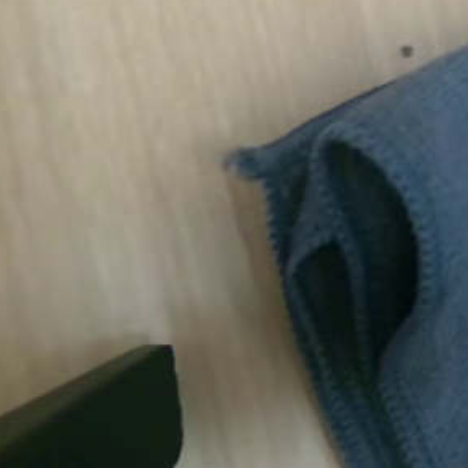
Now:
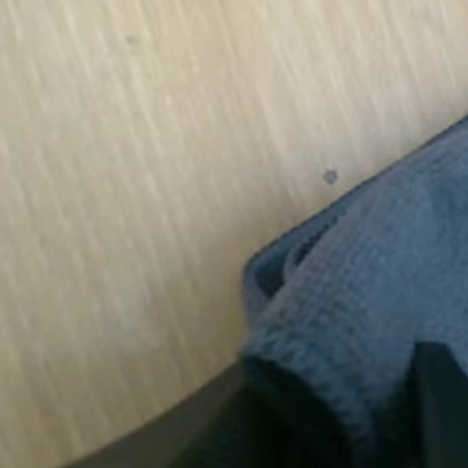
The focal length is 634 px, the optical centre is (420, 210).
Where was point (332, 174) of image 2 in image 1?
[408, 49]
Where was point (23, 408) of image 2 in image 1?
[144, 193]
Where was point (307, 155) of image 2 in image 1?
[389, 28]
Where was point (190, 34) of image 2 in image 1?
out of view
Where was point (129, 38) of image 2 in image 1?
out of view
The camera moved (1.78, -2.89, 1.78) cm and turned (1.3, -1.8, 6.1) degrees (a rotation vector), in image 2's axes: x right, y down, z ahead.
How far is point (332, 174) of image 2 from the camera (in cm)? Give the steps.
In image 1: (408, 49)
Lens distortion: small
With the camera's turn undone = (408, 49) rotated by (-1.3, 1.8, -6.1) degrees = (412, 65)
Shift in y = 65 − 174 = -109 px
Pixels from centre = 65 − 210 = -145 px
Depth = (focal length × move down − pixels from centre × move ahead) / shift = (634 × (-2.89) − (-145) × 1.78) / (-109) = (-1832.26 − (-258.1)) / (-109) = -1574.16 / (-109) = 14.4 cm
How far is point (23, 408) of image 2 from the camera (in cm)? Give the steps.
In image 1: (144, 193)
Lens distortion: too large to triangulate
Estimated depth ≈ 10.7 cm
